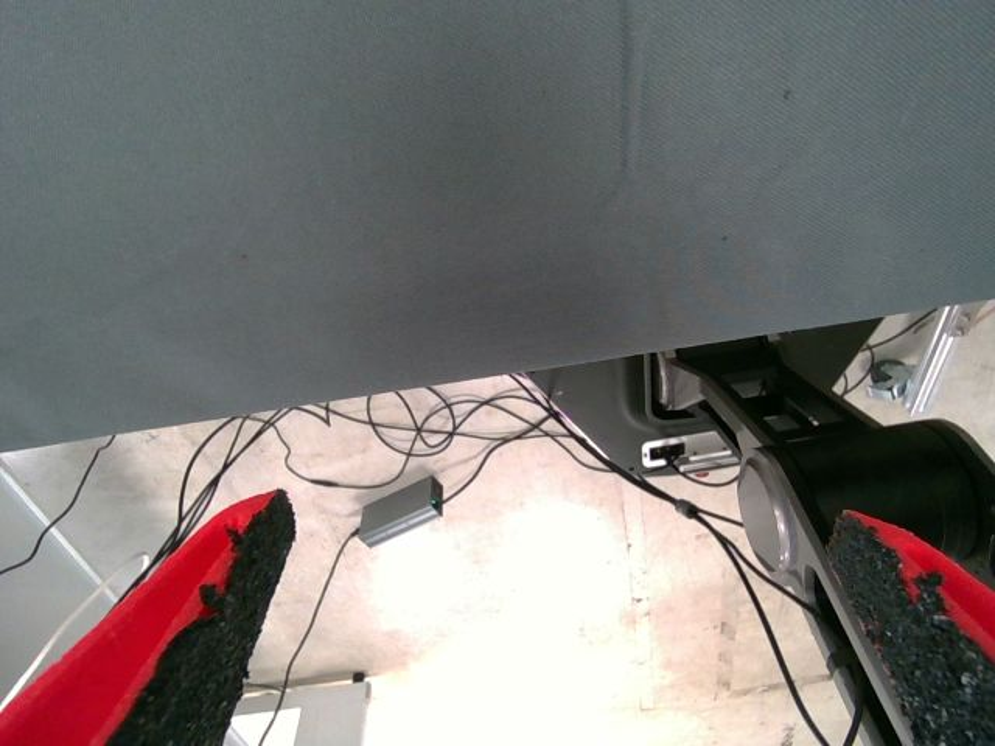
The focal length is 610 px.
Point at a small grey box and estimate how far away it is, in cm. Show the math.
Position in the image: (412, 505)
Endpoints: (359, 530), (443, 492)
Span in pixels = sqrt((443 - 359)^2 + (530 - 492)^2) = 92 px
Real span: about 22.0 cm
Depth = focal length * real span / span in pixels = 610 * 22.0 / 92 = 145.9 cm
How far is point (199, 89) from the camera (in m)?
0.165
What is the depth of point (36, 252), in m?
0.187
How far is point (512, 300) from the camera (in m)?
0.209
